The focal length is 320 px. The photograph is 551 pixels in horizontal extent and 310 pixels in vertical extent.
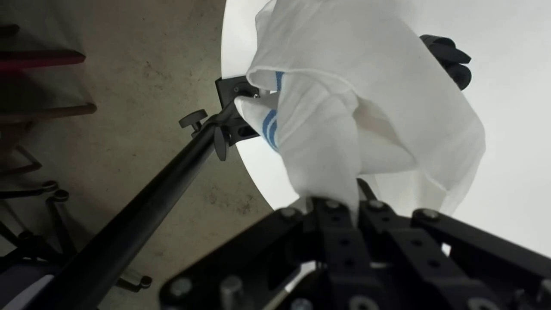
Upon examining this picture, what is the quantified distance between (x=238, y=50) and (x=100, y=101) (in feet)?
3.879

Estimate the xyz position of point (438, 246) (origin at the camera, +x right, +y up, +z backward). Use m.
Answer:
(0.050, -0.028, -0.097)

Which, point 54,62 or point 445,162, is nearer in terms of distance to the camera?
point 445,162

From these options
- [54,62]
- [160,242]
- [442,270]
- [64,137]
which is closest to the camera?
[442,270]

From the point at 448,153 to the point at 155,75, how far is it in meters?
1.393

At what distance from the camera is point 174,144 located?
1.505 meters

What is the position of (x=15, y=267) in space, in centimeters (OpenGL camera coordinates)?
(-112.6, -48.1, -136.7)

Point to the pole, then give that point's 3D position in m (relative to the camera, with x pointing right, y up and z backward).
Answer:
(150,190), at (-0.100, -0.027, -0.254)

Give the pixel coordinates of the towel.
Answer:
(366, 64)

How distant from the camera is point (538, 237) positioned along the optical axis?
0.620m

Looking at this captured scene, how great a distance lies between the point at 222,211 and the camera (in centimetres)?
164.5

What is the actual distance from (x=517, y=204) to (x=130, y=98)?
1443 mm

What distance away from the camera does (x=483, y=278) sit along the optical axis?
0.105m

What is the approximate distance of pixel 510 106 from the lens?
20.70 inches

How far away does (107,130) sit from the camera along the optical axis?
1527 millimetres

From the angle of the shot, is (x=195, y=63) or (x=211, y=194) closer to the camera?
(x=195, y=63)

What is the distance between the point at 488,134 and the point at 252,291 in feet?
1.947

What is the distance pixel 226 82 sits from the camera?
572 mm

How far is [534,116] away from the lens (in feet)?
1.722
